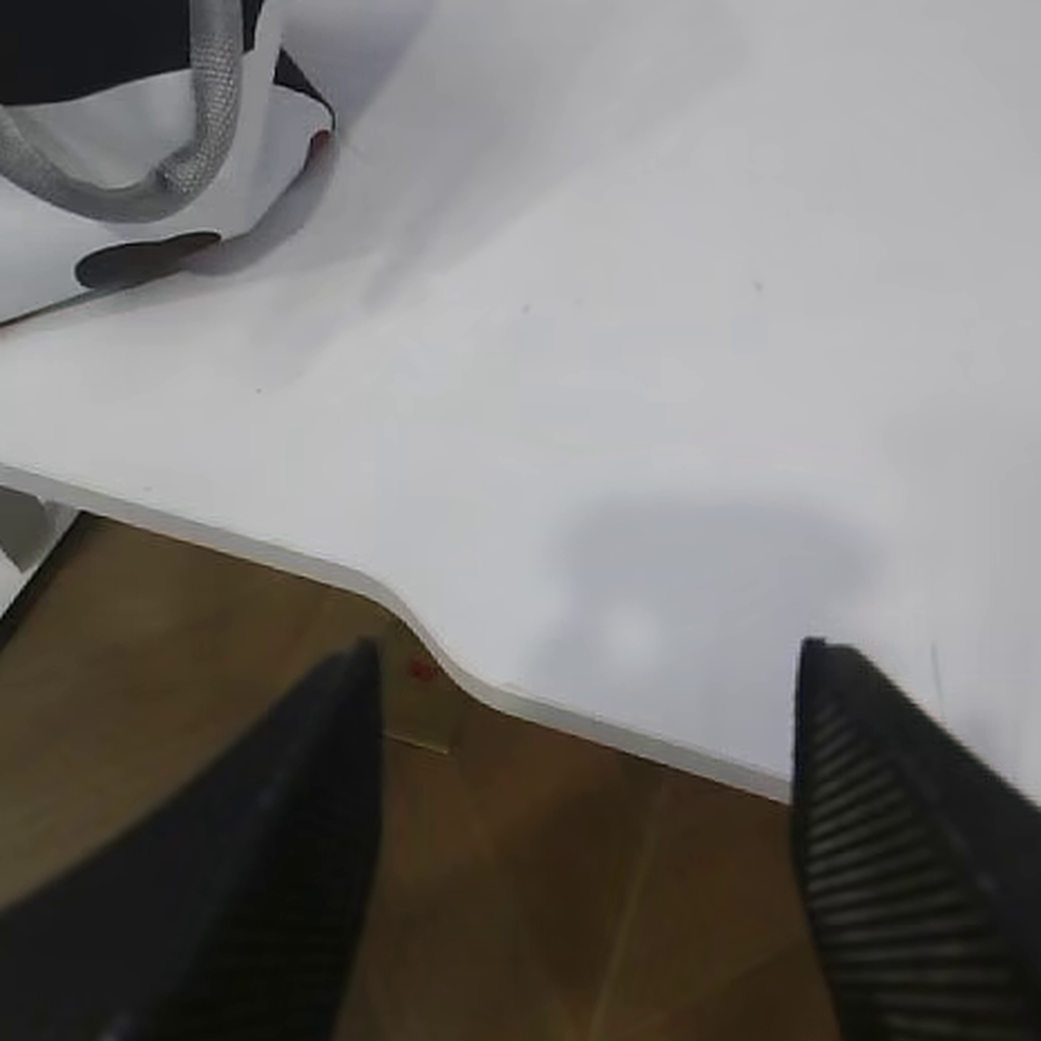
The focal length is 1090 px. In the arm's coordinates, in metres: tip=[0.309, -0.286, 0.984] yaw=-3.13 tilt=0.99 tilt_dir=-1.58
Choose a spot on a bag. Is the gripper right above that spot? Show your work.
Bag: pixel (70, 141)
Where the gripper would land: (548, 991)
Error right in the picture ≈ -0.162 m
Error up in the picture ≈ 0.255 m
Picture right, in the arm's axes = (cos(yaw), sin(yaw)) = (cos(-3.13), sin(-3.13)) = (-1.000, -0.012)
Picture up, in the arm's axes = (-sin(yaw), cos(yaw)) = (0.012, -1.000)
Move = error right × picture right + error up × picture up = -0.162 × (-1.000, -0.012) + 0.255 × (0.012, -1.000) = (0.165, -0.253) m
New position = tip + move = (0.309, -0.286) + (0.165, -0.253) = (0.474, -0.539) m
Distance to move = √(0.165² + (-0.253)²) = 0.302 m
Lined up (within 0.02 m)? 0.302 ≥ 0.02, so no
